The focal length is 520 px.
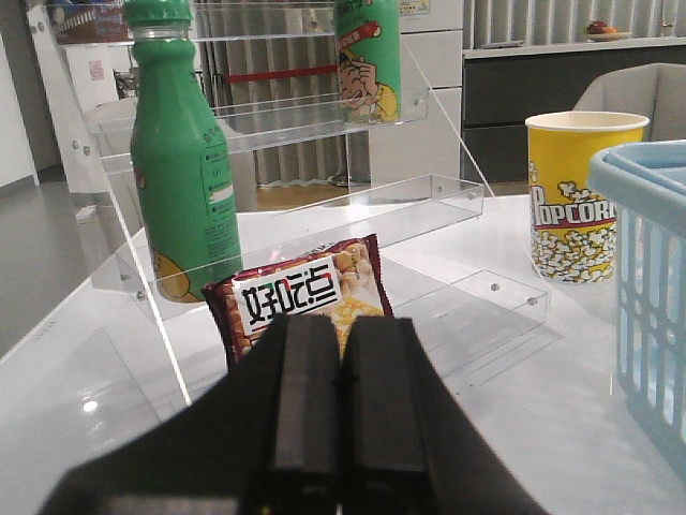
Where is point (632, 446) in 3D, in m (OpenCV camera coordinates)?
(0.194, 0.143, 0.356)

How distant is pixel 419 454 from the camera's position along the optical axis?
0.231ft

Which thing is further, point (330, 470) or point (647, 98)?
point (647, 98)

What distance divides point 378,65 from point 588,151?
0.742 feet

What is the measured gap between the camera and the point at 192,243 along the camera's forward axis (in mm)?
369

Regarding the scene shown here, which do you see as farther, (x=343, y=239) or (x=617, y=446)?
(x=343, y=239)

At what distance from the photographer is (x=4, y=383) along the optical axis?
48.1 cm

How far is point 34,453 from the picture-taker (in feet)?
1.283

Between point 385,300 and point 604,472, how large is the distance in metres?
0.183

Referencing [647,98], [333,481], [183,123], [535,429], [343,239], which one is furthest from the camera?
[647,98]

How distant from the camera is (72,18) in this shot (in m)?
0.424

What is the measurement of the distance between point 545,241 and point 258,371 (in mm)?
558

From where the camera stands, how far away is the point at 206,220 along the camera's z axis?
0.369m

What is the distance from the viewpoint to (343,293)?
39.0 cm

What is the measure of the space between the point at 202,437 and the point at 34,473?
38.9cm

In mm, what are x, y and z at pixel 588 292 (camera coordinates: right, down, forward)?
(264, 63, 569)

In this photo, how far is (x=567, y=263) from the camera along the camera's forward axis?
0.584 m

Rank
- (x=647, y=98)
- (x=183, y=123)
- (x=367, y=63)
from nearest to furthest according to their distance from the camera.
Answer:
(x=183, y=123), (x=367, y=63), (x=647, y=98)

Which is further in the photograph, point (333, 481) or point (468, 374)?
point (468, 374)

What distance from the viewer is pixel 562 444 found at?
0.363 meters

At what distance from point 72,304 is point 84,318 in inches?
1.86

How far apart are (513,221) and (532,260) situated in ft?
0.582

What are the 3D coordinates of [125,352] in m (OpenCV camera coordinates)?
(-0.215, 0.117, 0.521)
